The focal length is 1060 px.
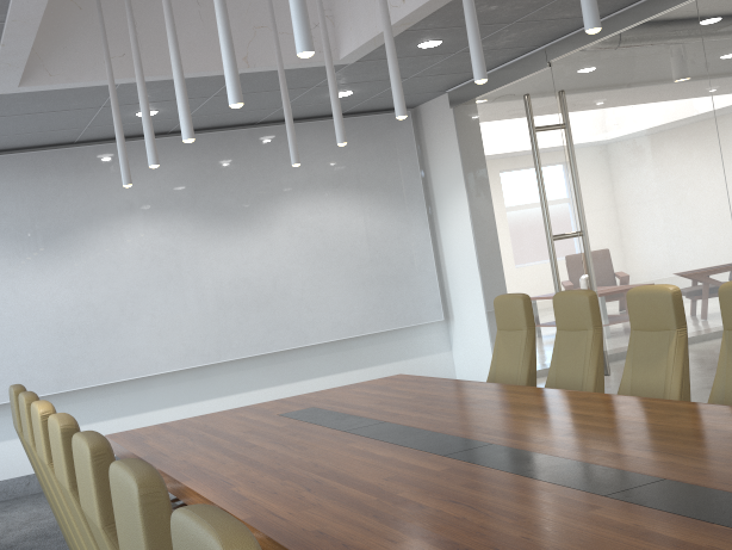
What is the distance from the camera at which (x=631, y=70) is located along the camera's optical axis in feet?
28.7

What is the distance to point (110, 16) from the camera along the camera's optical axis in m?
8.06

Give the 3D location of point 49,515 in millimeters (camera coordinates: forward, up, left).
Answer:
(9435, -2157, 2837)

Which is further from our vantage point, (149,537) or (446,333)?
(446,333)

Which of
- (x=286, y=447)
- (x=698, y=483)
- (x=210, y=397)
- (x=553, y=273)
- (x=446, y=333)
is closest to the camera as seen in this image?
(x=698, y=483)

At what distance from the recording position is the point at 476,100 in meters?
11.1

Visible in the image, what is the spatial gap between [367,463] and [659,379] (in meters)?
2.07

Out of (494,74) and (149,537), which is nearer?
(149,537)

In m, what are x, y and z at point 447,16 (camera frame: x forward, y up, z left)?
(7.84, 1.92, -0.61)

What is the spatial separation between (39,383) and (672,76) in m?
6.67

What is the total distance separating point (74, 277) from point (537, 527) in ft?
27.0

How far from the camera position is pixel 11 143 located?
1034cm

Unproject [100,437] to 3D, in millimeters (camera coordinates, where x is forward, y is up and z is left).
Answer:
(3290, -506, 829)

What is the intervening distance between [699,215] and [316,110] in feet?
15.3

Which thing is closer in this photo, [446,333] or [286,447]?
[286,447]

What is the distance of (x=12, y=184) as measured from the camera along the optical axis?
10578mm

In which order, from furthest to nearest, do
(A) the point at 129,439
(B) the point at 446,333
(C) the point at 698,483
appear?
(B) the point at 446,333, (A) the point at 129,439, (C) the point at 698,483

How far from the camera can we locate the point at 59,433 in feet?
12.9

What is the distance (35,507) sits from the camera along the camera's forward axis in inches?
391

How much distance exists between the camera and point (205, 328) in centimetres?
1127

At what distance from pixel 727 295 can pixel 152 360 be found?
22.6 feet

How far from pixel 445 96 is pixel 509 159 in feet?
4.87

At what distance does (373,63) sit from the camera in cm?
928
